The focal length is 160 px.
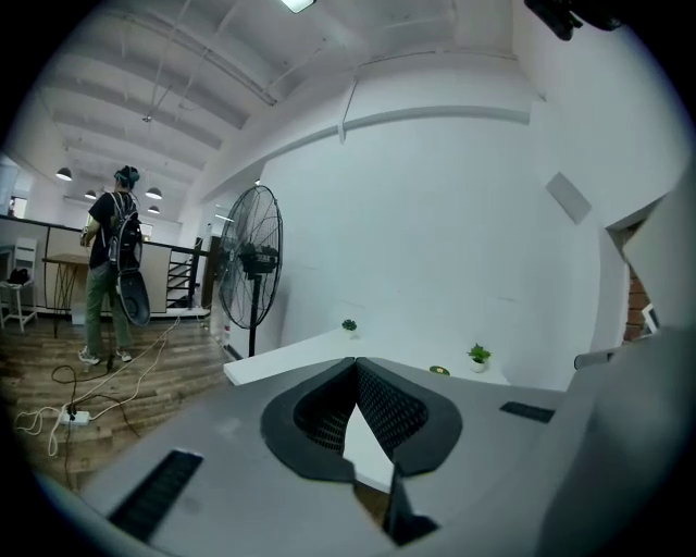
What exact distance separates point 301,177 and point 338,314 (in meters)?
1.028

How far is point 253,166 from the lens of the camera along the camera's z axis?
150.1 centimetres

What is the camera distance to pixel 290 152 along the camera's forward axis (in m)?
1.217

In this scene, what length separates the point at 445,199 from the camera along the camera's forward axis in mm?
646

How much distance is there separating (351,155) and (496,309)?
1144 millimetres

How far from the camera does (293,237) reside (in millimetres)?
1063

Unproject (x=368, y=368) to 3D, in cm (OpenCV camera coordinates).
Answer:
(1.1, 5.3, 9.1)

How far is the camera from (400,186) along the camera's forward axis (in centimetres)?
74.8

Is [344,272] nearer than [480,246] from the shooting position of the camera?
No

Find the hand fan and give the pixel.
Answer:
(440,371)

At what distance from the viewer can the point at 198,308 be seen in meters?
1.978

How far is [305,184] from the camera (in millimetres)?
1068

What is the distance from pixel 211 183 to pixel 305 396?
381.3cm

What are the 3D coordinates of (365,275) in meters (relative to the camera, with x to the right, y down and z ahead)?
(0.075, -0.018, 0.796)

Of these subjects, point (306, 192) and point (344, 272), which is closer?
point (344, 272)

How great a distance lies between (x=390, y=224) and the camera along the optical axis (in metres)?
0.758

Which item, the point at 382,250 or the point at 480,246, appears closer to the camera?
the point at 480,246

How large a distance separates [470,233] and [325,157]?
104.7cm
